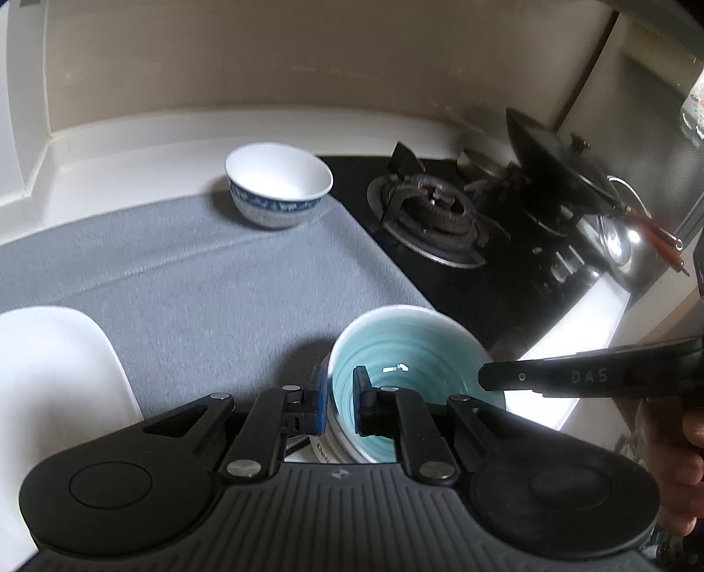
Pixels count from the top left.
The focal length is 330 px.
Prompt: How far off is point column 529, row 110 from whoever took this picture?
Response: roughly 0.812 metres

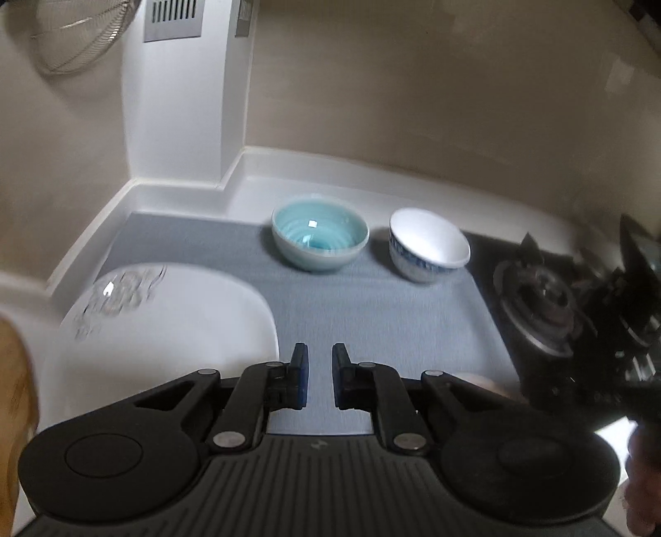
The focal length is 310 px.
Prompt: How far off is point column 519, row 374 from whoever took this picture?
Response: roughly 0.313 metres

